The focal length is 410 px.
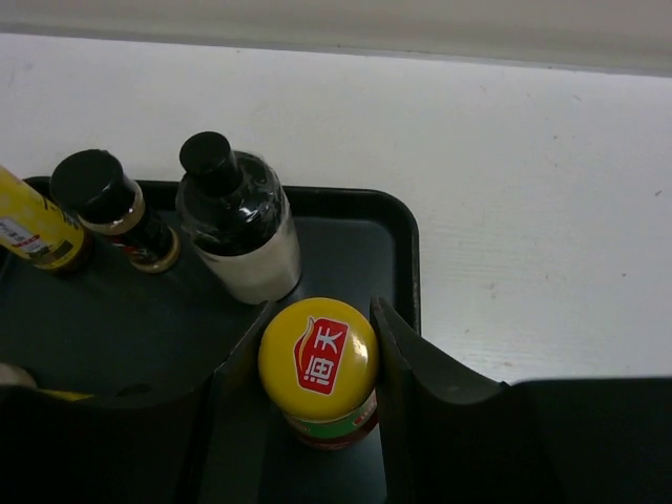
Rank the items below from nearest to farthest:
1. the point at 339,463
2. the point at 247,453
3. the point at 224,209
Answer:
1. the point at 247,453
2. the point at 224,209
3. the point at 339,463

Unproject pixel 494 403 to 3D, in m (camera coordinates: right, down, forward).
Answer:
(0.015, 0.014, 0.038)

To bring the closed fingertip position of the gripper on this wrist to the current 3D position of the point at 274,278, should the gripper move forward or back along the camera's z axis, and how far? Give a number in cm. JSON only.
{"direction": "forward", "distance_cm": 12.7}

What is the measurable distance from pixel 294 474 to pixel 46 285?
239 millimetres

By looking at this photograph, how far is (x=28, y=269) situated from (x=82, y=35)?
274 millimetres

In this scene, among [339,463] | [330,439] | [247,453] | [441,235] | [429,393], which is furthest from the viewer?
[441,235]

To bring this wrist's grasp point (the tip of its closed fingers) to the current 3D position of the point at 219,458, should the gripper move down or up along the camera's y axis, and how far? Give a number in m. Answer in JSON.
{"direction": "down", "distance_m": 0.018}

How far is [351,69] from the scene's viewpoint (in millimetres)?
412

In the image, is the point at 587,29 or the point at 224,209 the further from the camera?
the point at 587,29

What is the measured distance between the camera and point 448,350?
0.977 feet

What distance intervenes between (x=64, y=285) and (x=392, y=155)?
289mm

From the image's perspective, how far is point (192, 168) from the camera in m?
0.19

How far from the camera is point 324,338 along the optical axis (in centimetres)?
10.6

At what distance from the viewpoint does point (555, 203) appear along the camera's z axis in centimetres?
34.7

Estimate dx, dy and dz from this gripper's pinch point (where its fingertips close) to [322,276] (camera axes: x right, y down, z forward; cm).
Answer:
(-0.7, -0.3, 17.1)

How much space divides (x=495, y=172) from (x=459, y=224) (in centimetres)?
6.3

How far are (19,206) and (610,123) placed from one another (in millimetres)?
481

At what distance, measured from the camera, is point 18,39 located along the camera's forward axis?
433 millimetres

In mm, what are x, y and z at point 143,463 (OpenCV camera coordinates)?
(-26, 27, 54)

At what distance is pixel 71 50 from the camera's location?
1.398 feet

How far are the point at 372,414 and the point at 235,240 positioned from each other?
0.12 metres

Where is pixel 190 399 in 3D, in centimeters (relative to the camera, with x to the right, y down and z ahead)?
(-2.3, 2.3, 6.5)

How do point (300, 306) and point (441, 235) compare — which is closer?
point (300, 306)

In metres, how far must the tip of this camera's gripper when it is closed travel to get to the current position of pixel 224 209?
0.09

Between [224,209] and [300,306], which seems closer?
[300,306]

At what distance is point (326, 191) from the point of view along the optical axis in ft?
1.07

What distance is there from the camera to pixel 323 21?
0.43m
